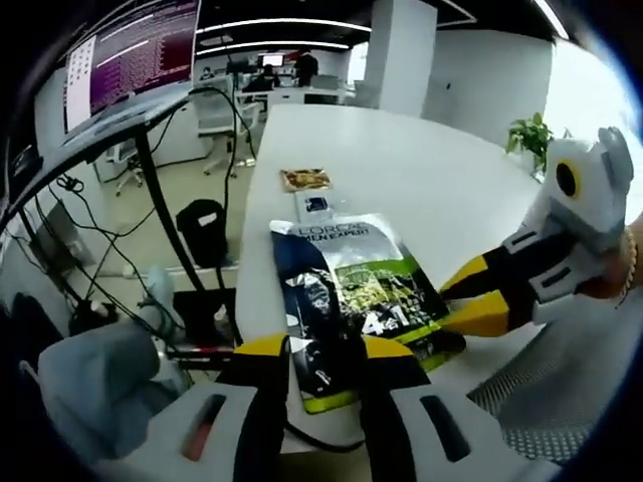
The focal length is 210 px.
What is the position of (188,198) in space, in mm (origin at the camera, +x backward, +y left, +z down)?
(-1561, 1203, -372)

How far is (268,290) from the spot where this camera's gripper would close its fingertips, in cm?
4.8

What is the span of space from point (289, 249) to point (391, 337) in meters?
0.105

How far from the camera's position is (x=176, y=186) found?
1.707 m

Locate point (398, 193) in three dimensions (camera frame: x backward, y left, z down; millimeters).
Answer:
(-270, -98, -64)

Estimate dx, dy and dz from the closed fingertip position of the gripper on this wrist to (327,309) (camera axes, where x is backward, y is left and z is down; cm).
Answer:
(-1.4, -0.4, -0.4)

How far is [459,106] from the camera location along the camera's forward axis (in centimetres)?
237.1

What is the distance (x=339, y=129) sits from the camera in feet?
1.683

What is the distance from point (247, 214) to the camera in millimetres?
212

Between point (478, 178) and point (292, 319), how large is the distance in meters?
0.501

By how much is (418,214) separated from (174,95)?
1.333 feet

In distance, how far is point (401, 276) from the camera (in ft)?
0.537

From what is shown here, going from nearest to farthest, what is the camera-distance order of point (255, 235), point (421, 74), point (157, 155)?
point (255, 235) < point (157, 155) < point (421, 74)

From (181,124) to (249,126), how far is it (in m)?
0.901

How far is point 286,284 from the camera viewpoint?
0.496 ft

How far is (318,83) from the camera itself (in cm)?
285.0

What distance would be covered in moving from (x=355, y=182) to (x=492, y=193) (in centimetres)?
31.9

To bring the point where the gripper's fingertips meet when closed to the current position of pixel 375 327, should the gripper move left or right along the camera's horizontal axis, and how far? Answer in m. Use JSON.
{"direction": "right", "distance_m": 0.035}

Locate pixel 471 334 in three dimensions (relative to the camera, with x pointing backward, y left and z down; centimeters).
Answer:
(-10.6, -9.7, 6.3)

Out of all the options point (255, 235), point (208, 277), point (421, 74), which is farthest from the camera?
point (421, 74)

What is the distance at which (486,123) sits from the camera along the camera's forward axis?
2.005 m

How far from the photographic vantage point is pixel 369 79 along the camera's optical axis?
2.496 meters

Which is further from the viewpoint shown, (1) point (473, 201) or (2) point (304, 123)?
(2) point (304, 123)

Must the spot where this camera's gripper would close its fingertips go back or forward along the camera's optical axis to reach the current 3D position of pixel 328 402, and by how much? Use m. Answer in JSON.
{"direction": "back", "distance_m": 0.030}

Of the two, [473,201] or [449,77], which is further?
[449,77]

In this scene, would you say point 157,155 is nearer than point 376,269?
No

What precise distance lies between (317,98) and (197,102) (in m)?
1.491
